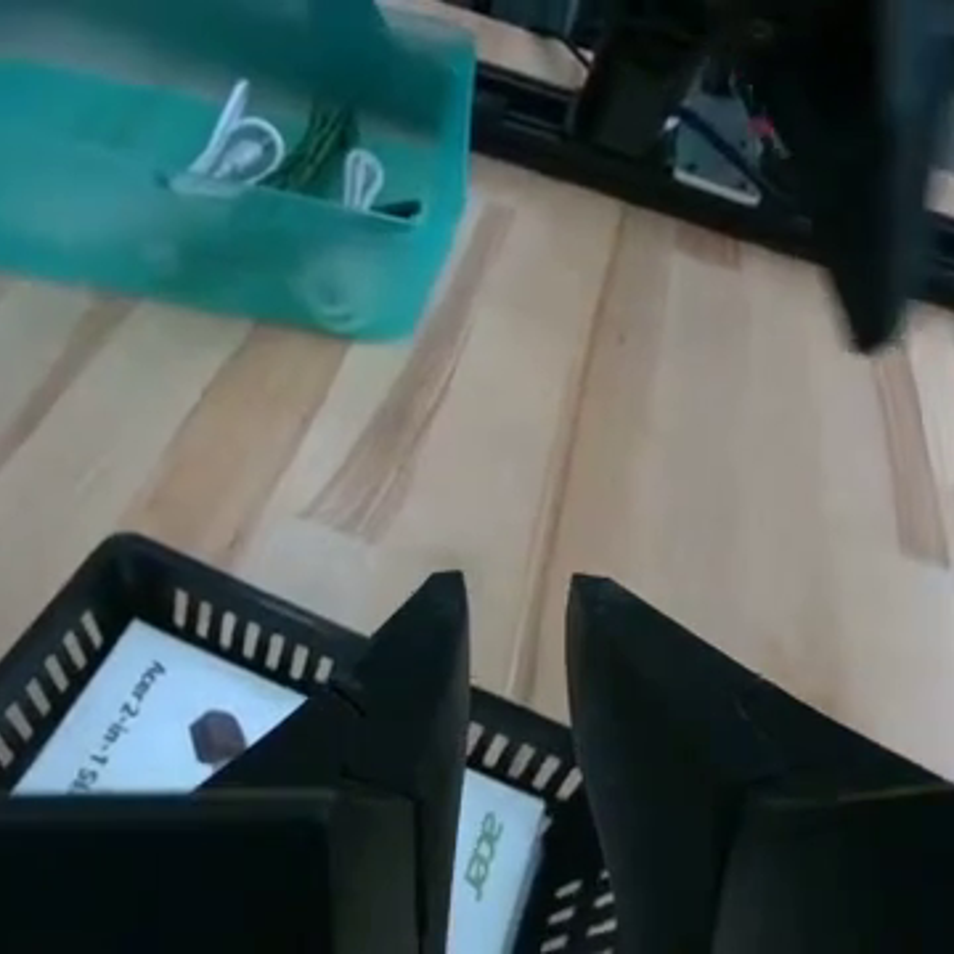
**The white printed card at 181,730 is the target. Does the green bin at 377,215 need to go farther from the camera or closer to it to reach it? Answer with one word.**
closer

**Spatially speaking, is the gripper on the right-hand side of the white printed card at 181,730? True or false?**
true

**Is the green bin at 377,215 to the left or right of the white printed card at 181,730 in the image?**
right

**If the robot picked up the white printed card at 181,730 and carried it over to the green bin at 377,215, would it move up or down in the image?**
up

